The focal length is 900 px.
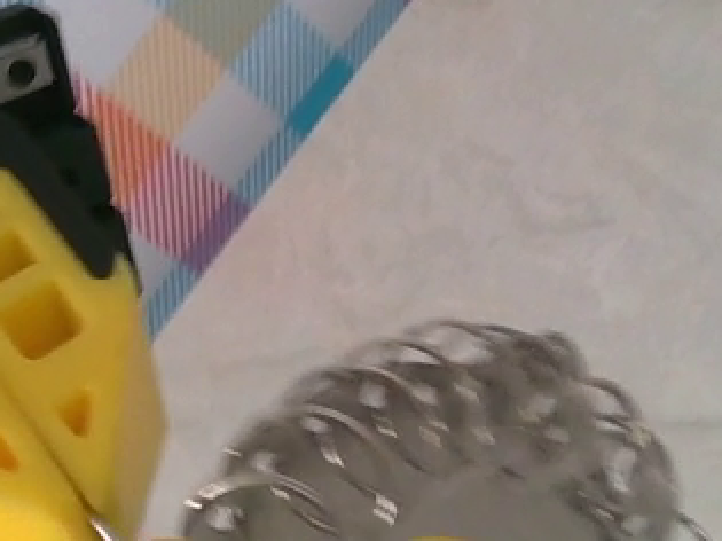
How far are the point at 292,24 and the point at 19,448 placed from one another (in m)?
0.79

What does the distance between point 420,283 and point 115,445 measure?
56.5cm

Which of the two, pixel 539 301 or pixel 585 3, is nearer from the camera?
pixel 539 301

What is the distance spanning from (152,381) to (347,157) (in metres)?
0.66

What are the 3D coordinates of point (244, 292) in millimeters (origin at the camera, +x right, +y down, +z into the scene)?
(-103, 19, 785)

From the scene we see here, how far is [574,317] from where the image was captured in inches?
23.10

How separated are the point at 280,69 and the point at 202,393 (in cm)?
32.4

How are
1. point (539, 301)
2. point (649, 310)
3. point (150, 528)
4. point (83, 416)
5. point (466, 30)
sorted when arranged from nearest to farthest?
point (83, 416) < point (649, 310) < point (539, 301) < point (150, 528) < point (466, 30)

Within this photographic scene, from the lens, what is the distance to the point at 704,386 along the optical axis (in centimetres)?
51.9

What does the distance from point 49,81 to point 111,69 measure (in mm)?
627

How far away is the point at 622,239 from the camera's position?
0.59 m

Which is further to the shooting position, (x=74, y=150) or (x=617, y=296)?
(x=617, y=296)

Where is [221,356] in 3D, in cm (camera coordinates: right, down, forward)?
(-12.0, 7.3, 76.2)

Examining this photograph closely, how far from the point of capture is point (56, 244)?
0.13 metres

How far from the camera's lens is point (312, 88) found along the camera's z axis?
0.90 m

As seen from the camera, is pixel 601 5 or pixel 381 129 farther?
pixel 381 129

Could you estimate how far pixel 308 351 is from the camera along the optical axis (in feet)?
2.32

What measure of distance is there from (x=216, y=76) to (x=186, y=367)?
270 millimetres

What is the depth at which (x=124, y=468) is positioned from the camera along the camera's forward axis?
0.386 ft

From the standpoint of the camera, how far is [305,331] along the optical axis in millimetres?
719

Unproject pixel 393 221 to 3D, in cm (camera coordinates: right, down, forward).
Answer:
(2.4, -3.9, 71.9)

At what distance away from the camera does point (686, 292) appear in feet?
1.81

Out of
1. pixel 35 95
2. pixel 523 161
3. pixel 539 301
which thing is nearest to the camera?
pixel 35 95
